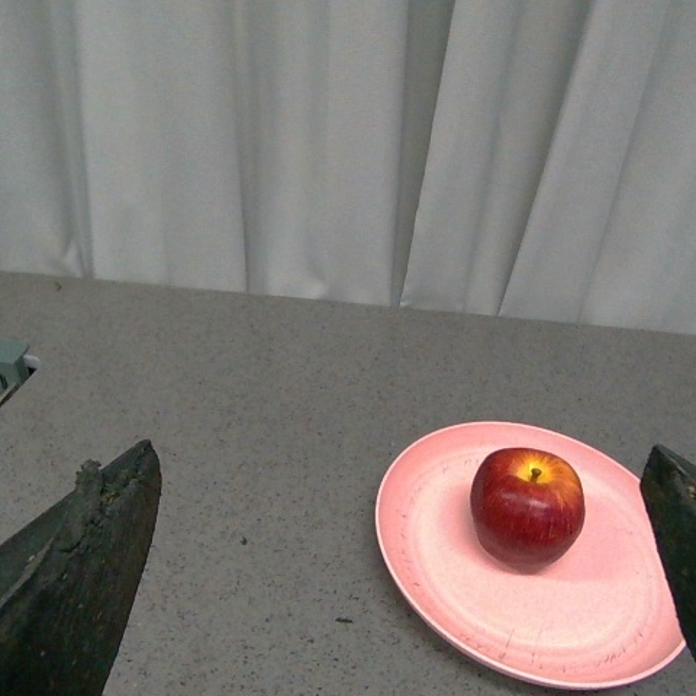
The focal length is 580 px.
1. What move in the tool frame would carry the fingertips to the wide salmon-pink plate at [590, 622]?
15.4cm to the right, 27.5cm down, 16.1cm forward.
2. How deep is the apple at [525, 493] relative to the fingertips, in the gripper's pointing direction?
20.7cm.
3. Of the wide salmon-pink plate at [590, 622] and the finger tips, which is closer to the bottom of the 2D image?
The wide salmon-pink plate at [590, 622].
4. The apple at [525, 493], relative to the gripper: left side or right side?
Right.
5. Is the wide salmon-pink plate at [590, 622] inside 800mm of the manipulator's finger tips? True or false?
True.
